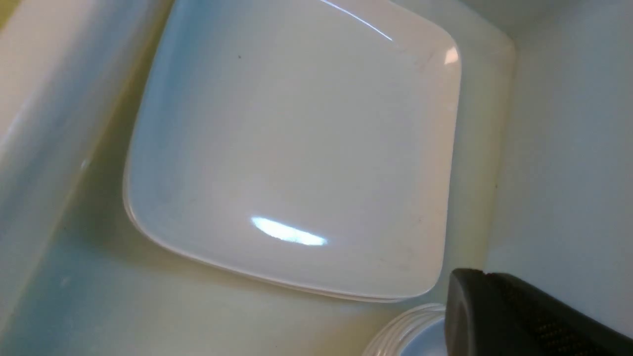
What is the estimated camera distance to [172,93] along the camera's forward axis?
0.288 meters

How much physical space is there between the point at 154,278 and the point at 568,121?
359 millimetres

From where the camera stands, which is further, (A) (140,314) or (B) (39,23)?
(A) (140,314)

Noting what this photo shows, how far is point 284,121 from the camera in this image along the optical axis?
329 millimetres

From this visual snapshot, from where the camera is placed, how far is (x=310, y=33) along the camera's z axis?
354 mm

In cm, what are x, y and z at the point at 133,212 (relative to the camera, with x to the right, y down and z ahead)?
(-10.5, 1.6, 25.4)

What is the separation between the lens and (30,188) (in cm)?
17.6

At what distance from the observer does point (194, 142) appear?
0.293m

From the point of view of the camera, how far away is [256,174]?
31.0 cm

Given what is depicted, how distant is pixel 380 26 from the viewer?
1.253 ft

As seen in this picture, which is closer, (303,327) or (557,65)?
(303,327)

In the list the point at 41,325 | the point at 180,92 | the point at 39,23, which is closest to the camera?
the point at 39,23

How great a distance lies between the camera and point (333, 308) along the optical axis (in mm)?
327

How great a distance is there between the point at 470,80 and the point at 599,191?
6.58 inches

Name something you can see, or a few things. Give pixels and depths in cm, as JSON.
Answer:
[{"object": "dish", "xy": [410, 331], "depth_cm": 29.9}, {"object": "plate", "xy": [296, 149], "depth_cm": 32.9}]

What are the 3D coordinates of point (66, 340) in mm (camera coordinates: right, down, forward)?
(-140, 87, 249)

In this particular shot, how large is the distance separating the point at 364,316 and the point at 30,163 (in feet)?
0.813

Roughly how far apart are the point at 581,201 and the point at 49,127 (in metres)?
0.364
